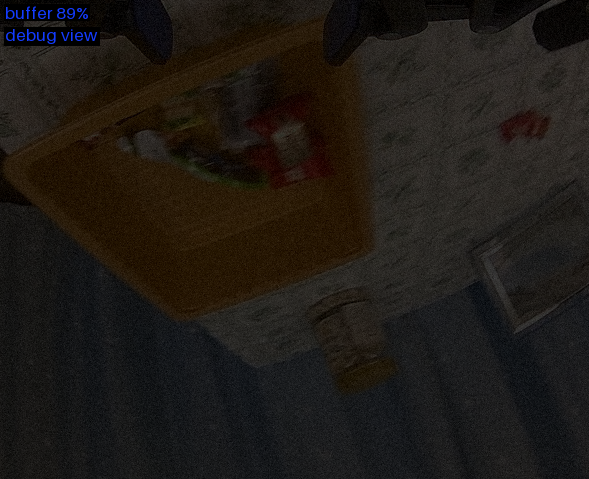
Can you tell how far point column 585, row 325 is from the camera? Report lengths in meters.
0.804 m

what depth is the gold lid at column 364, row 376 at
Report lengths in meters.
0.600 m

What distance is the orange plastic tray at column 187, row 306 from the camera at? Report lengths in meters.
0.431 m

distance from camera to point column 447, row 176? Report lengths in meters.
0.486 m

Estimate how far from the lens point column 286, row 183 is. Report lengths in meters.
0.371 m

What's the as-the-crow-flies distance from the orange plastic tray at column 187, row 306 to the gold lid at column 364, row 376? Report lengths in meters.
0.294 m

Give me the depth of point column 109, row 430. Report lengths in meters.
0.828 m

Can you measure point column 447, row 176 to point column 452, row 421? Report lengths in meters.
0.534 m

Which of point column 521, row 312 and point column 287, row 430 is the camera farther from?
Point column 287, row 430

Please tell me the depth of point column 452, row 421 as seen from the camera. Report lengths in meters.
0.774 m

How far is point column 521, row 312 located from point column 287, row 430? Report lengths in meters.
0.478 m

